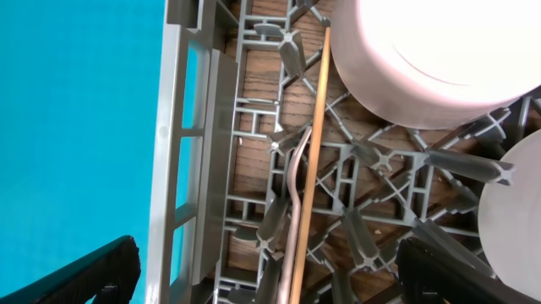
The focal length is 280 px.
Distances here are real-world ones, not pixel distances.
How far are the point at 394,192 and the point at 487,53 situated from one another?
0.103 metres

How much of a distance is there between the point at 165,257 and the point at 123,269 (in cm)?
6.3

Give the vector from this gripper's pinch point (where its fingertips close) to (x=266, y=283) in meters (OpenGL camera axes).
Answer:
(-0.001, -0.059, -0.098)

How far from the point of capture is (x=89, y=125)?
0.850ft

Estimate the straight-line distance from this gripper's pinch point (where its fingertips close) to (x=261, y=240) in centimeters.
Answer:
4.6

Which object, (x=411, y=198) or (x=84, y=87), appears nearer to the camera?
(x=411, y=198)

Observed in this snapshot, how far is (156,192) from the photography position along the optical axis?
139 mm

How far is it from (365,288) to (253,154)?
14.4 centimetres

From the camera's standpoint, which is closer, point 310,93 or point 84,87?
point 310,93

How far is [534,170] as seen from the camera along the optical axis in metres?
0.137

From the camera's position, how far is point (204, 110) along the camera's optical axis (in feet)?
0.562

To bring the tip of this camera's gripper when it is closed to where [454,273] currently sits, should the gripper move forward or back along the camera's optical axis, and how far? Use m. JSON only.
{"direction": "back", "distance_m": 0.027}

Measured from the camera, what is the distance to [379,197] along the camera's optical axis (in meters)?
0.198

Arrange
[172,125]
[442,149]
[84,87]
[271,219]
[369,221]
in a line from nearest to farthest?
[172,125], [271,219], [442,149], [369,221], [84,87]

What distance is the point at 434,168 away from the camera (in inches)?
8.01

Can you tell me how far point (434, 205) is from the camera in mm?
207

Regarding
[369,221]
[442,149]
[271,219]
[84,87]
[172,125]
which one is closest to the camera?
[172,125]

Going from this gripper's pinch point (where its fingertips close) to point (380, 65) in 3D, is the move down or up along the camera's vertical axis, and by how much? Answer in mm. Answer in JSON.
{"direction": "up", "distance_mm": 75}

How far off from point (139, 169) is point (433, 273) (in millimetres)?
241

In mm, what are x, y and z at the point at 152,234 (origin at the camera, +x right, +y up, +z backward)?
(-60, -43, -142)

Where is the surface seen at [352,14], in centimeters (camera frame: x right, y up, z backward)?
(4.0, 6.4, -12.9)

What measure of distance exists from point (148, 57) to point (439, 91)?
0.228 metres

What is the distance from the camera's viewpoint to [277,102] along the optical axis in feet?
0.685

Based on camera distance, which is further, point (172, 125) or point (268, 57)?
point (268, 57)

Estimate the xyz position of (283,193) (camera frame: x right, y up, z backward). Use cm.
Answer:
(1.2, -3.3, -21.3)

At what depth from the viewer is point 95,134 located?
0.847 ft

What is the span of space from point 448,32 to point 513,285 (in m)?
0.144
